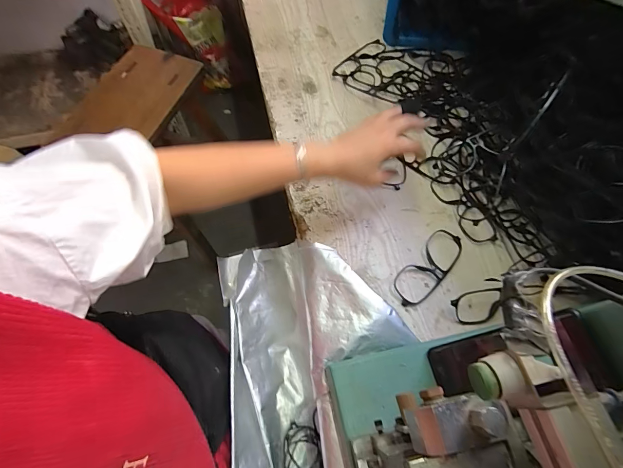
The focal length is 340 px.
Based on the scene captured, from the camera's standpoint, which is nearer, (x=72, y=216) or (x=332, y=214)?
(x=72, y=216)

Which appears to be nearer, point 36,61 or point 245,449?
point 245,449

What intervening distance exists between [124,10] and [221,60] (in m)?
0.551

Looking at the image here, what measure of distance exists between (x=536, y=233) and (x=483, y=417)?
36.9 centimetres

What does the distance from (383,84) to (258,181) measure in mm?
376

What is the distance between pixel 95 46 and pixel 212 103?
51.9cm

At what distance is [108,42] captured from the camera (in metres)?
1.455

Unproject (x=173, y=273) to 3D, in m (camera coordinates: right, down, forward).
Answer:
(-0.516, 0.147, 1.268)

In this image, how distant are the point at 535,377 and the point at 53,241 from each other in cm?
31.4

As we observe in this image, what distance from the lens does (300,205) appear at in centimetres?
52.8

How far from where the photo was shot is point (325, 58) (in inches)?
26.86

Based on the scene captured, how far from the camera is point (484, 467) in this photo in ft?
0.772

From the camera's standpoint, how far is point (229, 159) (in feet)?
1.289

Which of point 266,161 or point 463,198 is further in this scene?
point 463,198

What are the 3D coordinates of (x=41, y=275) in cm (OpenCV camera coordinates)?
(-18.7, 2.9, 23.4)

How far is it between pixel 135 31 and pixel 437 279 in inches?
46.69

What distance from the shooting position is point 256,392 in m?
0.452

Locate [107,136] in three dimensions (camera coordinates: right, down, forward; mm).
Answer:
(-195, -94, 323)

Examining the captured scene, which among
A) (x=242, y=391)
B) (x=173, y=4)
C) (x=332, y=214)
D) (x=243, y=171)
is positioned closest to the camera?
(x=243, y=171)

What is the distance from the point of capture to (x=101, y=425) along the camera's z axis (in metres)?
0.220

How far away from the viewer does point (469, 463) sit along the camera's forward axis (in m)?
0.237

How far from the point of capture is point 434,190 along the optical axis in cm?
54.5

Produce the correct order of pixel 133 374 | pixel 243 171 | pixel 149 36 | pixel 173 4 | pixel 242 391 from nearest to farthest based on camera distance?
1. pixel 133 374
2. pixel 243 171
3. pixel 242 391
4. pixel 149 36
5. pixel 173 4
